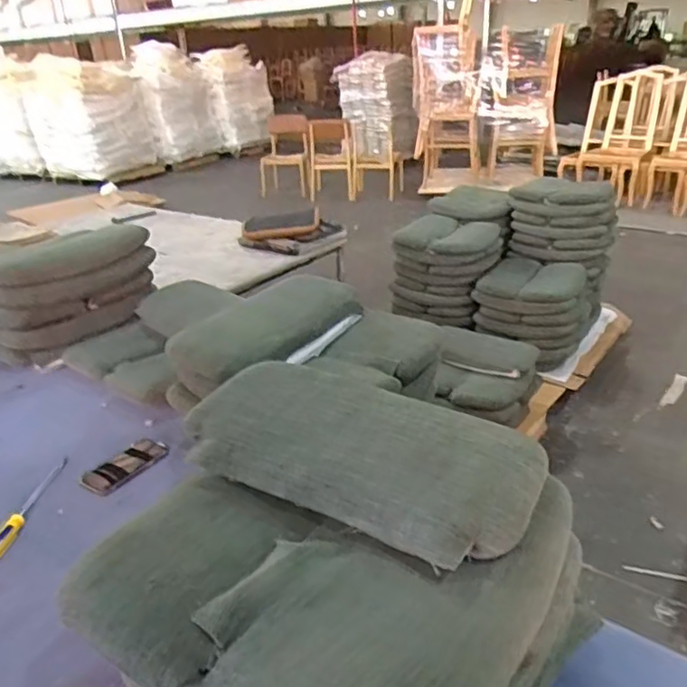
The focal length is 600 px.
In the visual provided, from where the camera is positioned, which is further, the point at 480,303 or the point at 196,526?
the point at 480,303

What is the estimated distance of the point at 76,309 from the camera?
5.218 feet

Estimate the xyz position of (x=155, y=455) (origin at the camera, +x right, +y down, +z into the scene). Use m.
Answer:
(-0.384, 0.229, 1.240)

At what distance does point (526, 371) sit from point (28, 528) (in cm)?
180.5

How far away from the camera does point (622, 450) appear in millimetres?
2409

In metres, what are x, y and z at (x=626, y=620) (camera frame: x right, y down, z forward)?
(0.859, 0.840, 1.821)

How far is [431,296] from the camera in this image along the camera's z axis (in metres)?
2.94

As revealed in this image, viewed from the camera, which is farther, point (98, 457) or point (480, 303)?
point (480, 303)

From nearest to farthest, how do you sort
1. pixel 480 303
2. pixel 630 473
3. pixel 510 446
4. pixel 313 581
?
pixel 313 581
pixel 510 446
pixel 630 473
pixel 480 303

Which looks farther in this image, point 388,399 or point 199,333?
point 199,333

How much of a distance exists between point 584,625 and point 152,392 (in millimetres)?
980

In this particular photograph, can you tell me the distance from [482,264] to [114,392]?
1.97 meters

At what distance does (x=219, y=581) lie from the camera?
23.75 inches

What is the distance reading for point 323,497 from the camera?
0.68 metres

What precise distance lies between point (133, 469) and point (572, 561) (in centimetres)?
85.5

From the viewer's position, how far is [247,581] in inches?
23.51

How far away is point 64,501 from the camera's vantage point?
1124 mm

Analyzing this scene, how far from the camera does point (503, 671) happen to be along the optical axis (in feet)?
1.75

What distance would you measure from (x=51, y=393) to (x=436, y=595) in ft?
4.09

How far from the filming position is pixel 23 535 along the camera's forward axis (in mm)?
1042

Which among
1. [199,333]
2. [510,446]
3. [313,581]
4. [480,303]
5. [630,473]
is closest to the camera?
[313,581]

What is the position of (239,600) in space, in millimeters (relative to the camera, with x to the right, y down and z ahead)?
(-99, 246, 578)

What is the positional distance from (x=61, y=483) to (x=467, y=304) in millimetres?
2118
